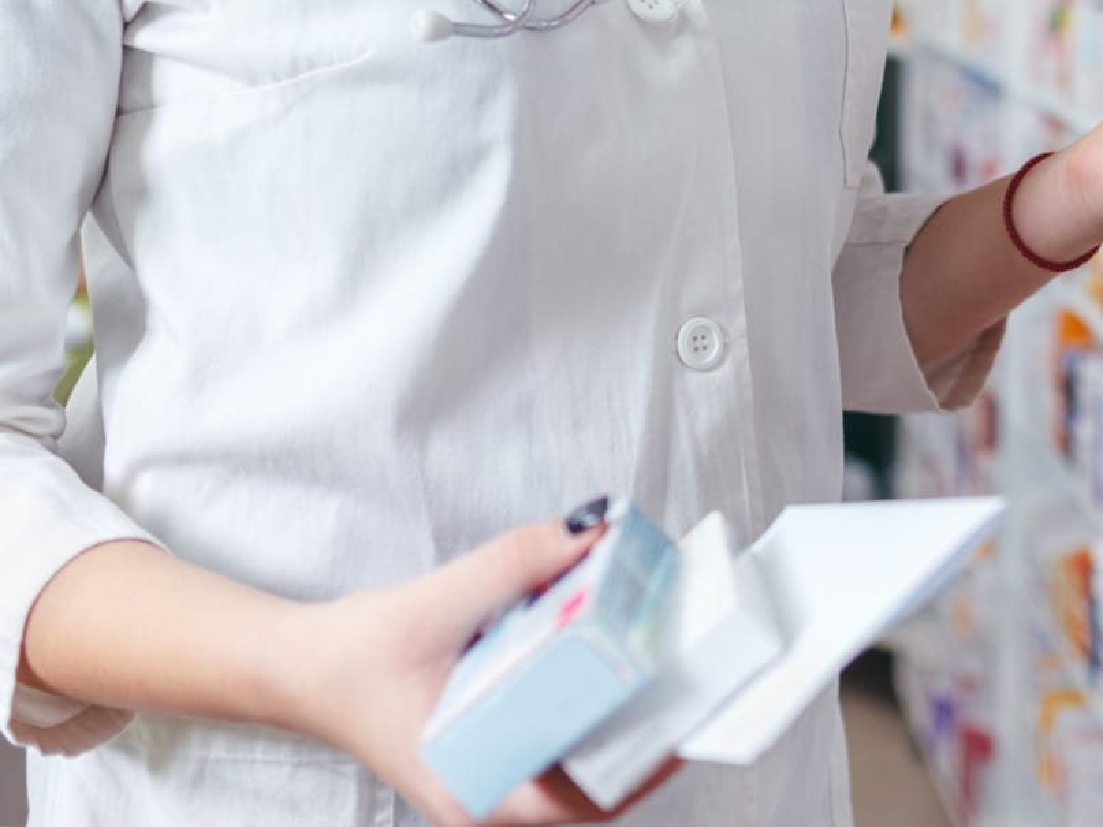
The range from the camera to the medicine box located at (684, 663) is 0.963 m.
